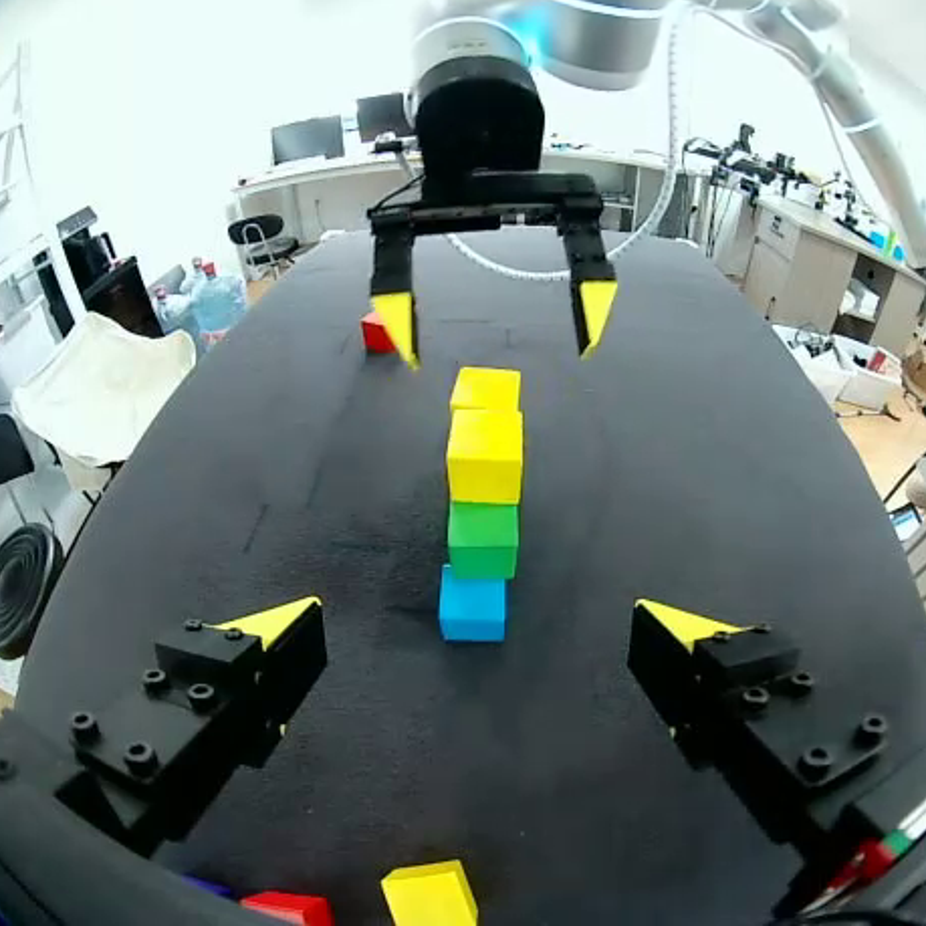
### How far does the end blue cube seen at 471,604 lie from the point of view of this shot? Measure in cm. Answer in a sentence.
Looking through the camera, the end blue cube seen at 471,604 is about 18.8cm away.

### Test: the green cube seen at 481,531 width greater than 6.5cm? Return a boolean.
False

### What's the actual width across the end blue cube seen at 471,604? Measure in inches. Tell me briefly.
The end blue cube seen at 471,604 measures 1.2in across.

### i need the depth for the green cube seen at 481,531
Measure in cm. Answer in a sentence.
The green cube seen at 481,531 has a depth from the camera of 18.4cm.

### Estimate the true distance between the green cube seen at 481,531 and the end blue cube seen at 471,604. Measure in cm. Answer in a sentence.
In the real scene, the green cube seen at 481,531 and the end blue cube seen at 471,604 are separated by 3.6cm, point to point.

